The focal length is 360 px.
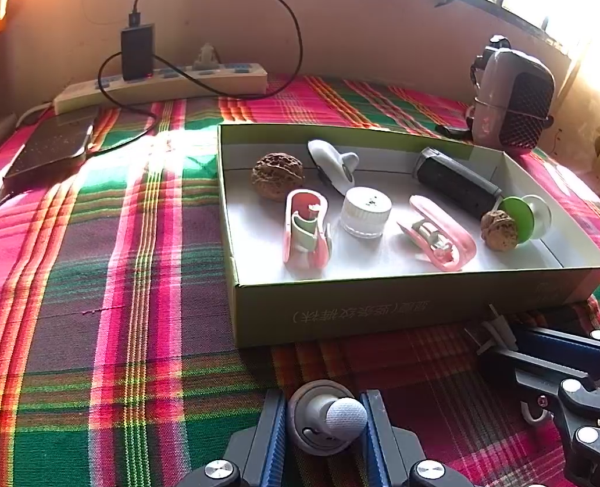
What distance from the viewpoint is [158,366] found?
0.127m

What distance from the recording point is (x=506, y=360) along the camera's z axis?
12.7 cm

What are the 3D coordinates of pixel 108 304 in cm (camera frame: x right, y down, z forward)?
(-8.9, 2.4, 14.8)

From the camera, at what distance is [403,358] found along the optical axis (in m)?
0.143

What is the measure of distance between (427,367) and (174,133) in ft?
0.885

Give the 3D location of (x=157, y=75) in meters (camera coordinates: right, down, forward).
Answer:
(-0.170, -0.208, 0.374)

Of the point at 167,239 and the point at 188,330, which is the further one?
the point at 167,239

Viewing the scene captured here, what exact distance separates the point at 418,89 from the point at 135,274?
0.576 m

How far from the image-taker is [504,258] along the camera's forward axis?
21.1 cm

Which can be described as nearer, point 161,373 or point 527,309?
point 161,373

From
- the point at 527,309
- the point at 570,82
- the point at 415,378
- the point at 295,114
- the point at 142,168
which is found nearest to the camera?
the point at 415,378

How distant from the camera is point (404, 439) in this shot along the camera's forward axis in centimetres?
8.3

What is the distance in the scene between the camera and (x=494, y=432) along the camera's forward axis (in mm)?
118

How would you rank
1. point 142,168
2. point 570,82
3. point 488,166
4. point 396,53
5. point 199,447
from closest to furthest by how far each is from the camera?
point 199,447 → point 142,168 → point 488,166 → point 396,53 → point 570,82

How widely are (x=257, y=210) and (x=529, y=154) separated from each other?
434mm

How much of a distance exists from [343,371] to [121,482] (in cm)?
9.6

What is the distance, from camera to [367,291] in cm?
12.9

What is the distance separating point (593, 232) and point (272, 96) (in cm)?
38.9

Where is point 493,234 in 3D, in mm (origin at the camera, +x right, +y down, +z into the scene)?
(121, -10, 204)

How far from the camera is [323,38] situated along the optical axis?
485 mm

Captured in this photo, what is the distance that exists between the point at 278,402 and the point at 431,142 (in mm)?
229

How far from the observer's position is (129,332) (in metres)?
0.138

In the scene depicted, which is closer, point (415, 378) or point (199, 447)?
point (199, 447)
